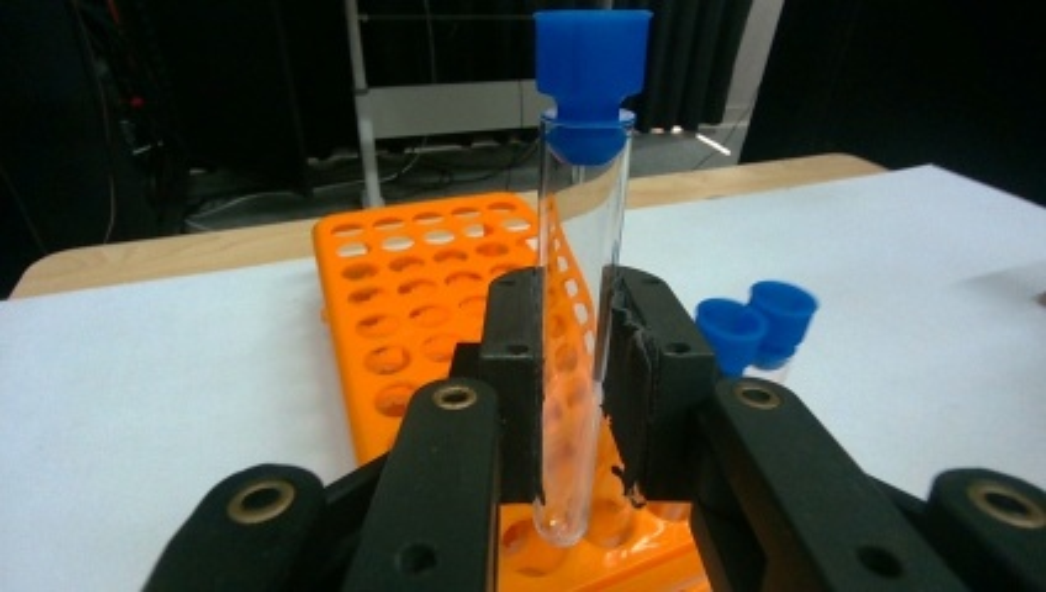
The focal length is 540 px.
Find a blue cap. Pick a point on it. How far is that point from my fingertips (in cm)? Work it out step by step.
Where the fingertips would meet: at (568, 332), depth ≈ 11.4 cm
Blue cap: at (731, 324), depth ≈ 12.4 cm
Ahead = object depth - fingertip depth = 12.4 - 11.4 = 1.0 cm
Right of the fingertips ≈ 3.9 cm
Down from the fingertips ≈ -0.1 cm
Total distance = sqrt(ahead^2 + right^2 + down^2) = sqrt(1.0^2 + 3.9^2 + (-0.1)^2) = 4.0 cm
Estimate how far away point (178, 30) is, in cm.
148.9
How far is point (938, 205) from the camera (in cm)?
47.6
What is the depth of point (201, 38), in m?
1.459
